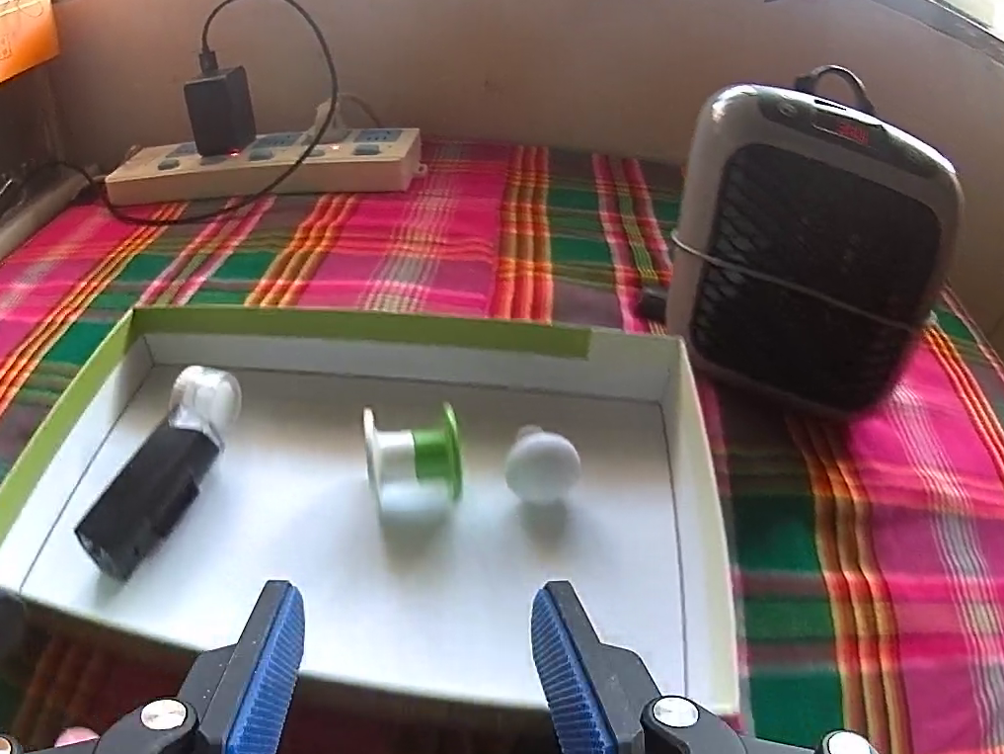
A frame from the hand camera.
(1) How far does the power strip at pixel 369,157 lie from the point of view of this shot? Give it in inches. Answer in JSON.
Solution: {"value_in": 15.3}
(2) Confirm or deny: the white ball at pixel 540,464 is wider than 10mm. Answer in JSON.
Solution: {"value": true}
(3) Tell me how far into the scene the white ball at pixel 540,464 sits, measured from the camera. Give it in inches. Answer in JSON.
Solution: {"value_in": 7.7}
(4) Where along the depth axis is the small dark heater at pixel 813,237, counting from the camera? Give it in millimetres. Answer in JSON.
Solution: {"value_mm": 181}
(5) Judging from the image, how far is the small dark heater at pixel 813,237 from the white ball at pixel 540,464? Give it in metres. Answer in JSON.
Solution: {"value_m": 0.136}
